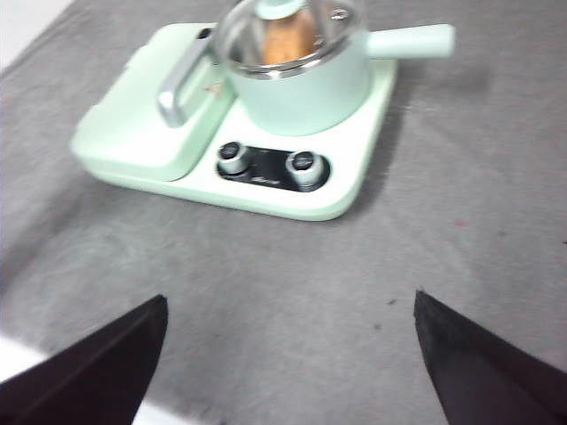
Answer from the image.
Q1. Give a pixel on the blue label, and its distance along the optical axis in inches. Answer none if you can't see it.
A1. none

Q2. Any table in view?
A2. yes

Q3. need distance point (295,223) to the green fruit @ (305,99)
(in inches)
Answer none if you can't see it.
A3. none

